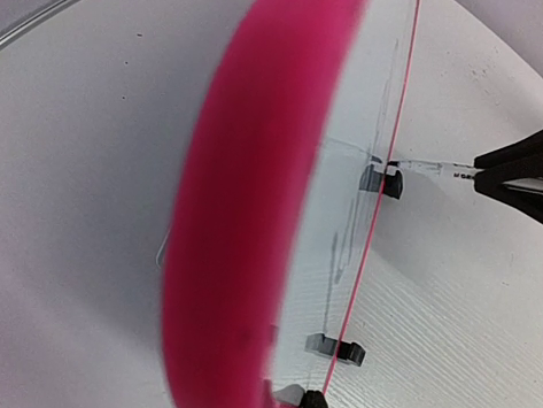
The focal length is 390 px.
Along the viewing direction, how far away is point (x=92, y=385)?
24.0 centimetres
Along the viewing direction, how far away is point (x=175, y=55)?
37.0 centimetres
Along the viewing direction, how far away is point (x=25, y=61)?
33.1 centimetres
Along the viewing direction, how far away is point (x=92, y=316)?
25.9 centimetres
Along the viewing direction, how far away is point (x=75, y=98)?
32.7 centimetres
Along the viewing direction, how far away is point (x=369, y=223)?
34.0 centimetres
